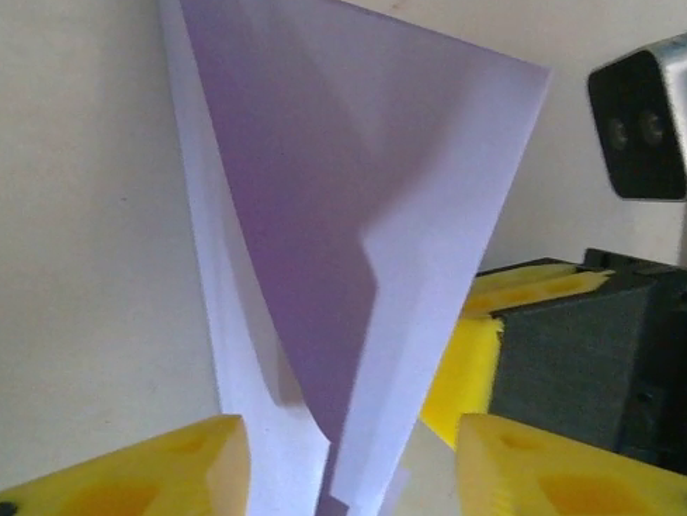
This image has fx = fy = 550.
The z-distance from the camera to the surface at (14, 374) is 10.4 cm.
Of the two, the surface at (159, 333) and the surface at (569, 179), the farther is the surface at (569, 179).
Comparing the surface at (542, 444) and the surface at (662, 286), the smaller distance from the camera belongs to the surface at (542, 444).
